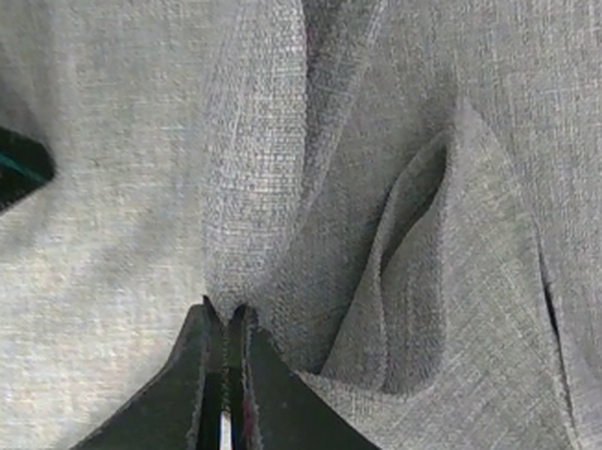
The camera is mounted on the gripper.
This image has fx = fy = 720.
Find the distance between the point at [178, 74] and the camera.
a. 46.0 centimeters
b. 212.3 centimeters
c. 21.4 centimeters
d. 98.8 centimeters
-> c
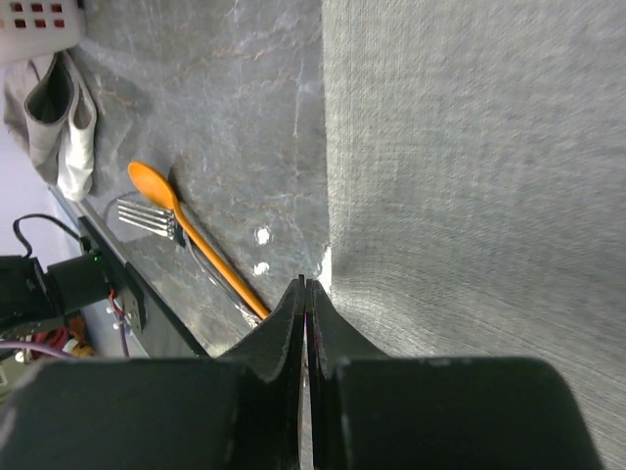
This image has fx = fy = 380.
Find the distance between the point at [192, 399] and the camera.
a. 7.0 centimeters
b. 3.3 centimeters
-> b
